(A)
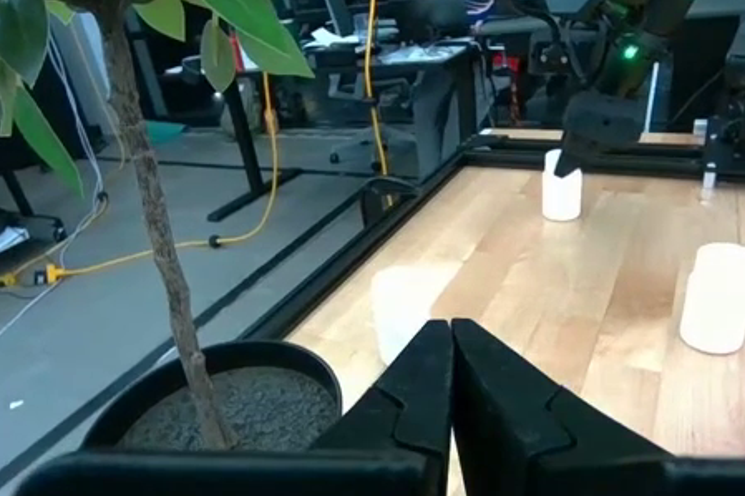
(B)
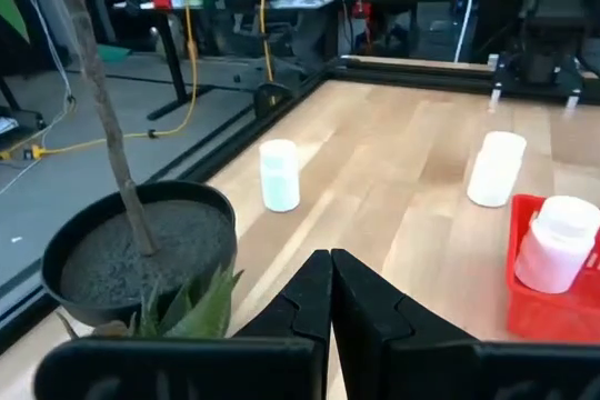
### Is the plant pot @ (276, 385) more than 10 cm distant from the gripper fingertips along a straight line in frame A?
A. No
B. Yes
B

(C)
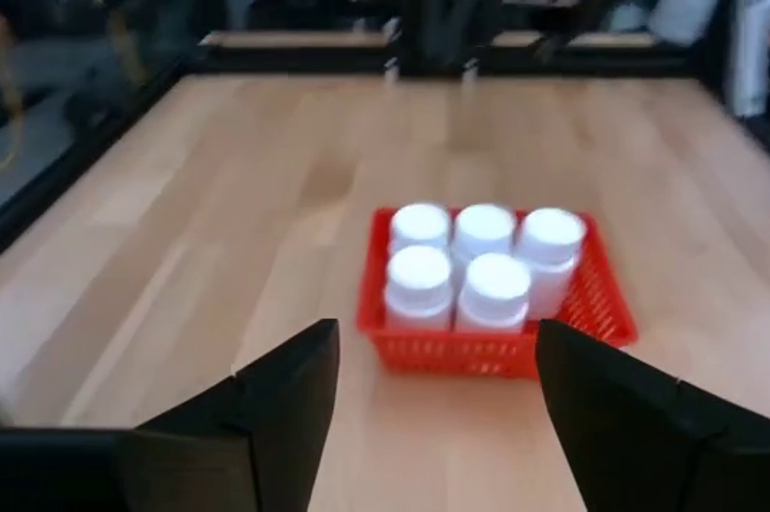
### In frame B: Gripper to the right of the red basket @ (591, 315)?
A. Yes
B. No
B

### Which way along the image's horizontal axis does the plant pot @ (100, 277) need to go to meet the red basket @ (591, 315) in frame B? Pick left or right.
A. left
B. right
B

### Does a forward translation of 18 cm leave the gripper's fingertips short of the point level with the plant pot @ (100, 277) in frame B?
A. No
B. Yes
A

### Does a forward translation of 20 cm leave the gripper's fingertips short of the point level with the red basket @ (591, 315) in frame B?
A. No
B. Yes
A

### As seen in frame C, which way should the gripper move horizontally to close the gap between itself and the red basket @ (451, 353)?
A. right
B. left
A

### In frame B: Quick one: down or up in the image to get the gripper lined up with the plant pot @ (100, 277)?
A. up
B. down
B

